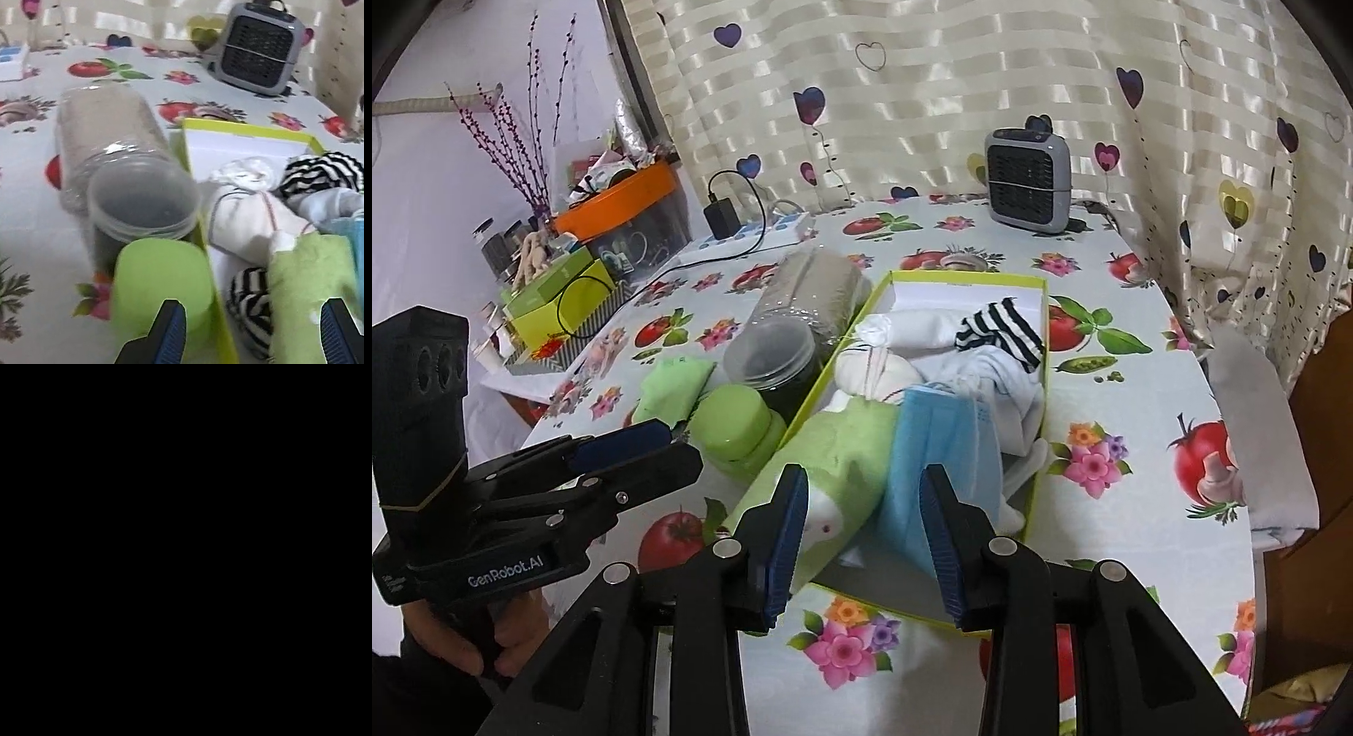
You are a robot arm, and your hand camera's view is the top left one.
1. Q: distance between the green-lidded tub near (160, 287) and the small grey fan near (261, 48)?
approx. 17.0 inches
2. Q: distance between the lime-green box near (232, 362) and the green towel near (310, 287)?
approx. 2.2 inches
3. Q: distance between pixel (57, 199) and pixel (107, 180)?
approx. 3.4 inches
4. Q: distance between pixel (348, 21) and pixel (229, 75)?
approx. 10.9 inches
5. Q: distance between pixel (118, 153) and pixel (88, 111)?
approx. 2.6 inches
6. How far off is the green towel near (310, 287) from whoever took this picture?
approx. 6.7 inches
7. How much larger is the depth of the small grey fan near (261, 48) than that of the green-lidded tub near (160, 287)?
approx. 13.1 inches
8. Work out whether the lime-green box near (232, 362) or pixel (107, 180) is the more distant one.
pixel (107, 180)
